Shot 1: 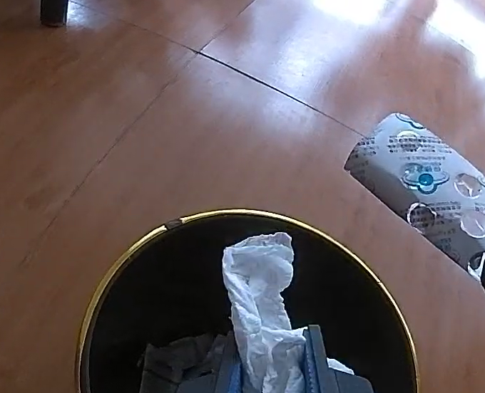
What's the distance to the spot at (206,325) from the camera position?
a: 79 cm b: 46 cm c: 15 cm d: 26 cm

b: 46 cm

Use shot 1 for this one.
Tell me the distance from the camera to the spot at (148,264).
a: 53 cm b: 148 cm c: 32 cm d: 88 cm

c: 32 cm

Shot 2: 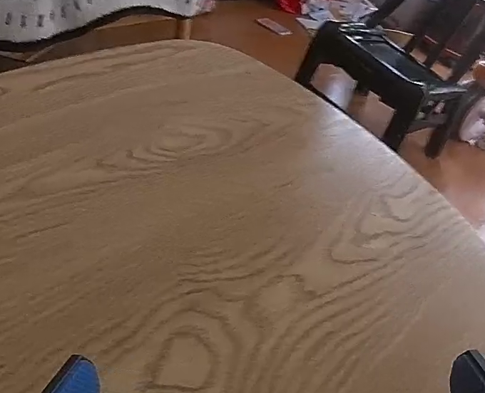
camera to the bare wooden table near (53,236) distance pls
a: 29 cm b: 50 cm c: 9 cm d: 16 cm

a: 29 cm

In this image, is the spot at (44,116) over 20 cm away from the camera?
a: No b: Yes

b: Yes

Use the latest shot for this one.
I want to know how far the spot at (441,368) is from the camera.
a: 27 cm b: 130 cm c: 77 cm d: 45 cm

a: 27 cm

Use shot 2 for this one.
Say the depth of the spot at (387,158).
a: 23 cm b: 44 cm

b: 44 cm

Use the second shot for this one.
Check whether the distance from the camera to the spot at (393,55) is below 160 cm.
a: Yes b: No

a: Yes

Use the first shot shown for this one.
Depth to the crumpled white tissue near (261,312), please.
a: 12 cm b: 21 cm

a: 12 cm

